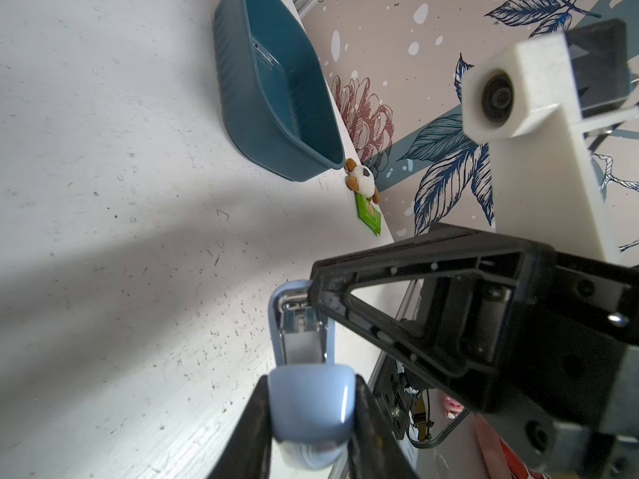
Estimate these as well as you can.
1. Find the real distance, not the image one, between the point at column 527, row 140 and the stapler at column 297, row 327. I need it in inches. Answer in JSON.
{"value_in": 4.7}
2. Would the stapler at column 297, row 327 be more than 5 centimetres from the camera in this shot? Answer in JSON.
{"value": true}
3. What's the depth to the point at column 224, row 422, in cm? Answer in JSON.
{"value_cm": 18.5}
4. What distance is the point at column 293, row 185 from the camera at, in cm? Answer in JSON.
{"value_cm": 36.4}
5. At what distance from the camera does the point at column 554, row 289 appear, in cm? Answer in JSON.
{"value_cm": 10.6}
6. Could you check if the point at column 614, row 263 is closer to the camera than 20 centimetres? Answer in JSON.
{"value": true}
